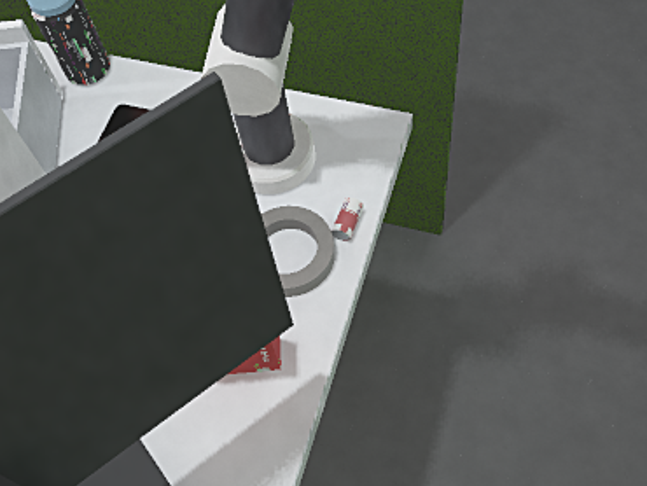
What distance separates the jar at (x=69, y=30) from the battery at (x=347, y=219)? Give it in mm. Roughly is fine.
It comes to 452 millimeters.
What distance separates the spot at (x=464, y=51) from the spot at (x=317, y=409)? Give it in mm. Roughly is fine.
It comes to 1515 millimeters.
What distance separates the spot at (x=278, y=138) from the spot at (x=452, y=341)? Give it in mm. Roughly is fine.
It comes to 925 millimeters.
What distance separates the spot at (x=97, y=79) from the spot at (x=144, y=46)? Give it in mm. Roughly is fine.
It comes to 488 millimeters.
Please tell me the depth of the battery at (x=347, y=219) as seen from the camera. Give it in mm. Roughly is fine.
994 millimeters.
